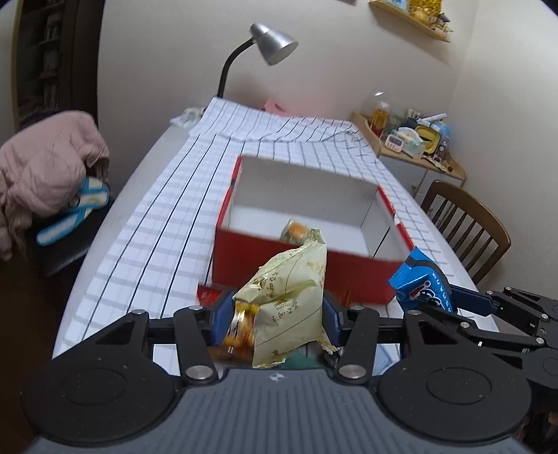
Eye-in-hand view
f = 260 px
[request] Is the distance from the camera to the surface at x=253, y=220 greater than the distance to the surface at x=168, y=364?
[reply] Yes
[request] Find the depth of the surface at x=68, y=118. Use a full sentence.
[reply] The surface at x=68, y=118 appears at a camera distance of 70 cm.
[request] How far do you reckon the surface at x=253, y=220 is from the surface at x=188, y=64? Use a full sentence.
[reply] The segment joining the surface at x=253, y=220 and the surface at x=188, y=64 has a length of 88 cm.
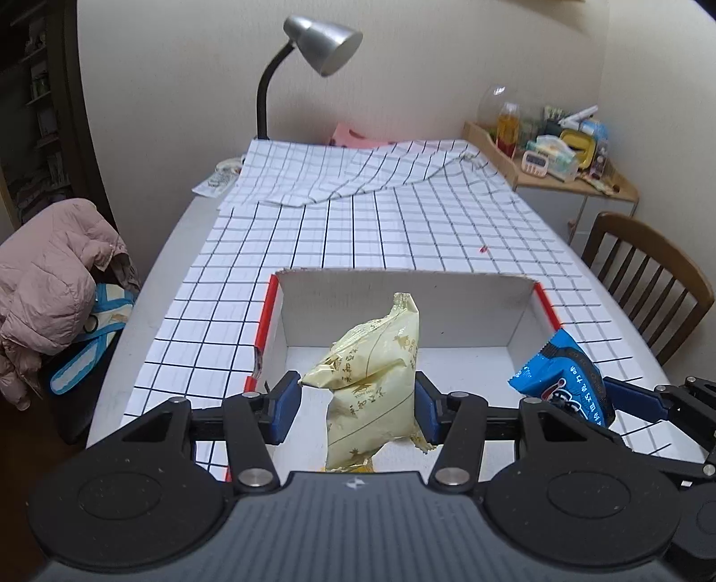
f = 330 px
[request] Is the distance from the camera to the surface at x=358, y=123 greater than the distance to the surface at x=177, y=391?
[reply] Yes
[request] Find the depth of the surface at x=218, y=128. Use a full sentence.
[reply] The surface at x=218, y=128 appears at a camera distance of 86 cm.
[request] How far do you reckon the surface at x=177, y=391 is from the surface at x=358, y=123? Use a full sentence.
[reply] The segment joining the surface at x=177, y=391 and the surface at x=358, y=123 has a length of 90 cm.
